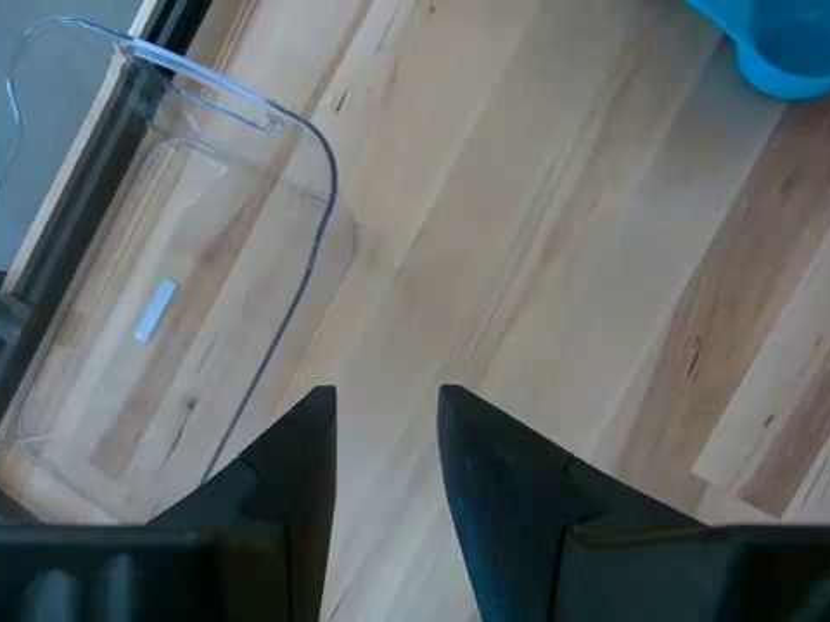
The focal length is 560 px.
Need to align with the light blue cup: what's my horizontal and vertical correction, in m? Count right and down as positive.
(0.219, -0.089)
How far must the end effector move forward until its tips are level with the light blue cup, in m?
0.207
